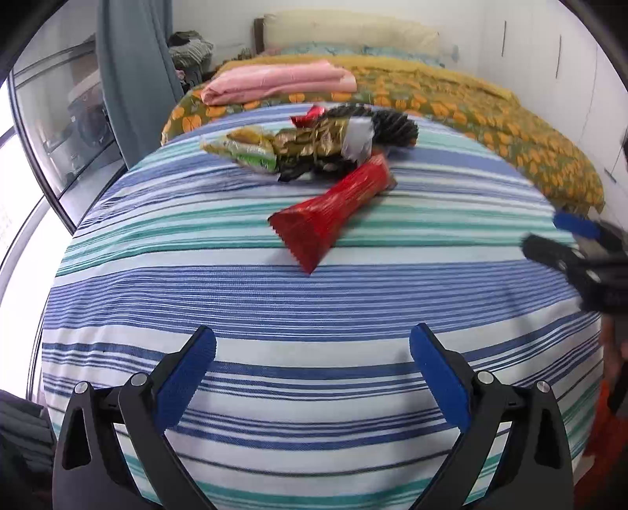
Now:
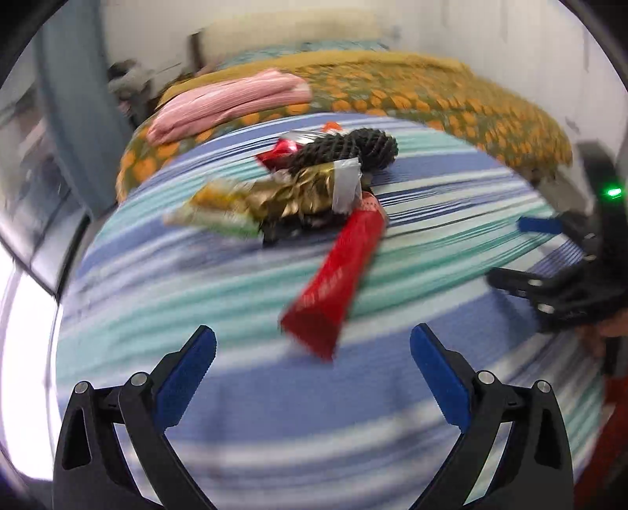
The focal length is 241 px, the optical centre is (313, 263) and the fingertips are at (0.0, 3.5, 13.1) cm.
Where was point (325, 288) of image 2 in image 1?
[317, 204]
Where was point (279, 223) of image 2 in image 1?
[295, 161]
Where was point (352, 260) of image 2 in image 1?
[349, 190]
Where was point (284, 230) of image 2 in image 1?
[298, 169]
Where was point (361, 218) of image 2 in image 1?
[366, 168]
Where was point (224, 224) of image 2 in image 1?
[249, 152]
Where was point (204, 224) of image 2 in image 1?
[232, 152]
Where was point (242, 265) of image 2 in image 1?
[256, 194]
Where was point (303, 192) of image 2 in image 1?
[320, 138]
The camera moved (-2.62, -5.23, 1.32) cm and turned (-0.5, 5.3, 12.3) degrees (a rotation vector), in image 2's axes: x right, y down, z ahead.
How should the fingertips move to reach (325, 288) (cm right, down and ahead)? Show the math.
In image 1: (317, 204)
Lens distortion: small
Without the rotation = (317, 204) rotated by (0.5, -5.3, -12.3) degrees = (282, 204)
Disparity in y = 204 - 288 = -84 px
Pixels from centre = 204 - 263 = -59 px
Depth = (focal length * move down - pixels from centre * move ahead) / disparity = (241 * (-5.23) - (-59) * 1.32) / (-84) = (-1260.43 - (-77.88)) / (-84) = -1182.55 / (-84) = 14.1 cm
Right of the camera = (x - centre x) * depth / focal length = (325 - 313) * 14.1 / 241 = 0.7 cm
Down from the camera = (y - centre y) * depth / focal length = (288 - 263) * 14.1 / 241 = 1.5 cm
Offset = (right, down, depth) - fingertips = (0.7, 1.5, 14.1) - (0.0, 3.5, 13.1) = (0.7, -2.0, 1.0) cm
Would closing now pinch that exact spot? maybe
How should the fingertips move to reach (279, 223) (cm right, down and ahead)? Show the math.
In image 1: (295, 161)
Lens distortion: too large to triangulate
Depth ≈ 17.6 cm
Right of the camera = (x - centre x) * depth / focal length = (279 - 313) * 17.6 / 241 = -2.5 cm
Down from the camera = (y - centre y) * depth / focal length = (223 - 263) * 17.6 / 241 = -2.9 cm
Offset = (right, down, depth) - fingertips = (-2.5, -2.9, 17.6) - (0.0, 3.5, 13.1) = (-2.5, -6.4, 4.5) cm
Would closing now pinch that exact spot? no
